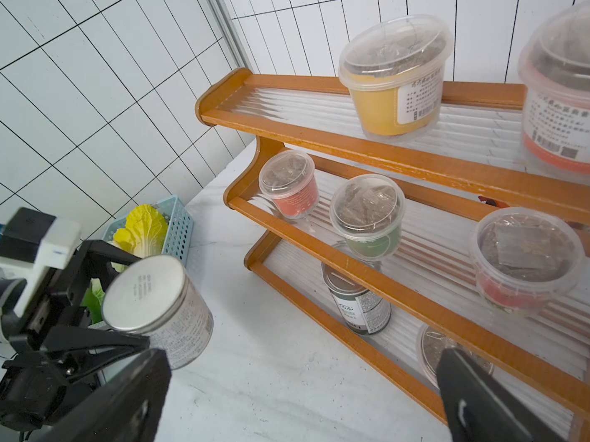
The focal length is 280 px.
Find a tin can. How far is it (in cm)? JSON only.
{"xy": [153, 303], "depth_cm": 27.7}
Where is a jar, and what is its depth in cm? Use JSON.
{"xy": [393, 59], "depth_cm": 18.3}
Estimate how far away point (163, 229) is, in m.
0.690
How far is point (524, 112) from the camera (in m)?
0.163
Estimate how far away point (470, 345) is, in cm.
24.0
